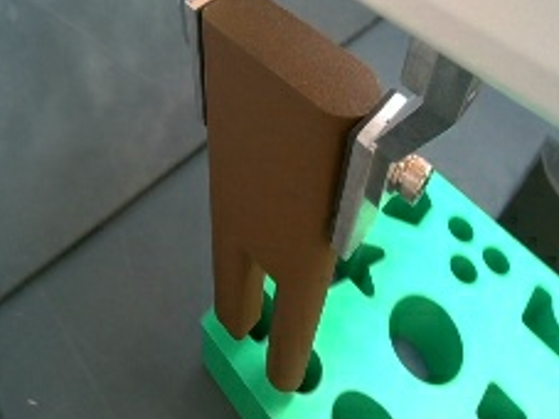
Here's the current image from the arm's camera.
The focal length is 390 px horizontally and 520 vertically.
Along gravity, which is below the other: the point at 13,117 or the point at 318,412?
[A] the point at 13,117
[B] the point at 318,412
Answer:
B
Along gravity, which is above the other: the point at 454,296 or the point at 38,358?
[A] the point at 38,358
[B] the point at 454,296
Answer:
B
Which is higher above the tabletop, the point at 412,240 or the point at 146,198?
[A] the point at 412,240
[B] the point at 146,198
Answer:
A
